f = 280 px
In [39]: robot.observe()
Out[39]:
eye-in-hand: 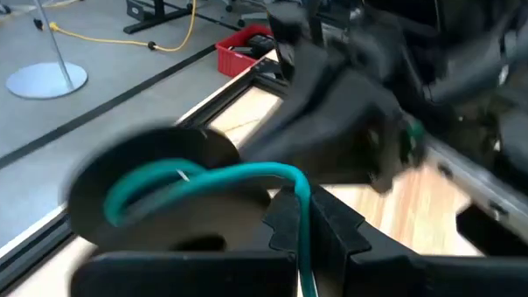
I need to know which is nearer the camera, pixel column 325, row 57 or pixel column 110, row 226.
Pixel column 110, row 226

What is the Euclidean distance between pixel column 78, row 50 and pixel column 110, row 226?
Approx. 249.4 centimetres

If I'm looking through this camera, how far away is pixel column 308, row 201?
Approx. 8.8 centimetres

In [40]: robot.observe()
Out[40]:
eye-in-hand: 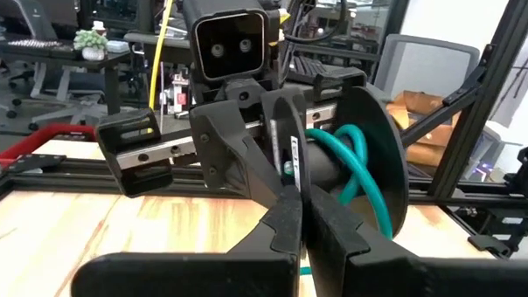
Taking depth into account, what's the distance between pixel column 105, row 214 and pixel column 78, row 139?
Approx. 192.1 centimetres

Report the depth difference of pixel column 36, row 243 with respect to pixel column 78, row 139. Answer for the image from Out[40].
Approx. -164.6 centimetres

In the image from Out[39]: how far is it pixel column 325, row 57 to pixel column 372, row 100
Approx. 3.7 centimetres

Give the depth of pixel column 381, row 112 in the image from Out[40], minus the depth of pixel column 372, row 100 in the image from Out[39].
5.5 centimetres

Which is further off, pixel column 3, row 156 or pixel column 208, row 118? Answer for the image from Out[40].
Pixel column 3, row 156

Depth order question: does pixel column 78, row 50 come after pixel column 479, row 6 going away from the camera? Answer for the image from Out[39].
Yes

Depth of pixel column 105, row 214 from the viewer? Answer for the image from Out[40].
Approx. 40.0 centimetres

